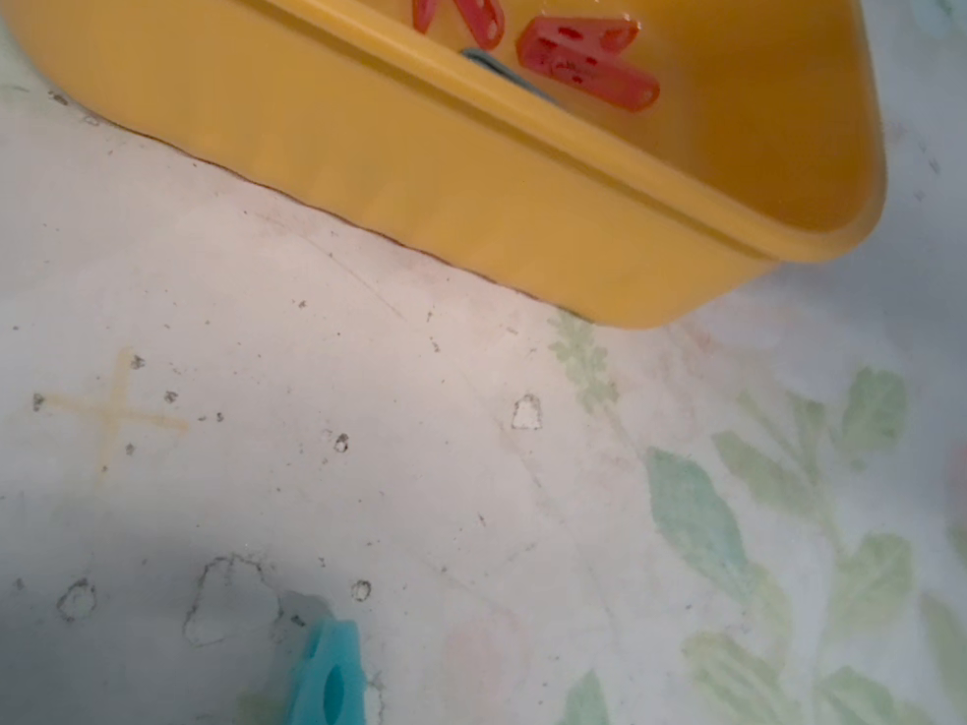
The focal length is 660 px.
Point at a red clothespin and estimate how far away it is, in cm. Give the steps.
Location: (570, 50)
Endpoints: (580, 87), (609, 18)
Span in the image = sqrt((609 - 580)^2 + (87 - 18)^2) = 75 px
Real span ≈ 2.9 cm
Distance = focal length * real span / span in the image = 660 * 2.9 / 75 = 25.5 cm
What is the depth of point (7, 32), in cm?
16.5
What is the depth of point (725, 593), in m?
0.20
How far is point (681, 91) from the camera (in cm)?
26.7
